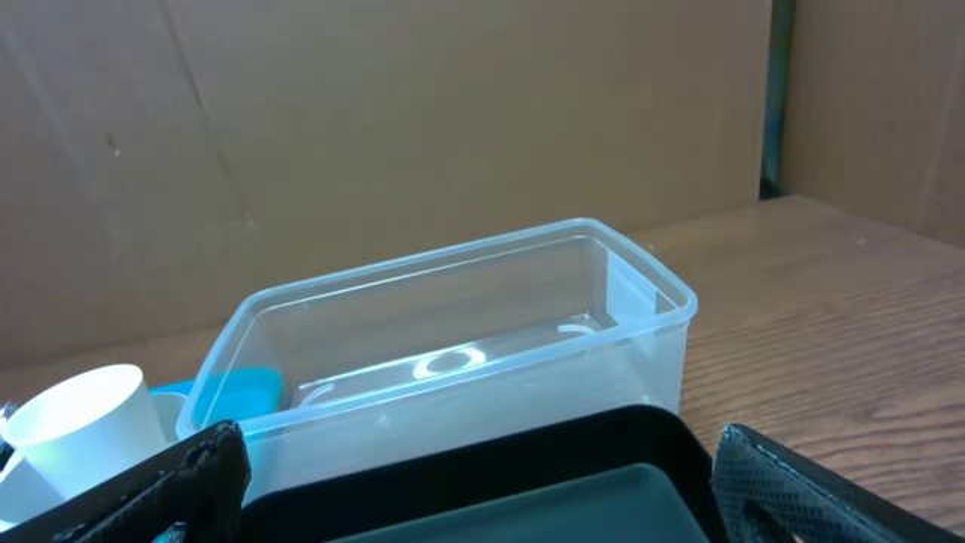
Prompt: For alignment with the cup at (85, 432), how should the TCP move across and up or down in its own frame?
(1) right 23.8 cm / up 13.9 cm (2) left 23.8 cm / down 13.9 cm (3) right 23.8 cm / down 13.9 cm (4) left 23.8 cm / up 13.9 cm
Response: 2

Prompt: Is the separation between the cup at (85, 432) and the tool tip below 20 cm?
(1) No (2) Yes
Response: 1

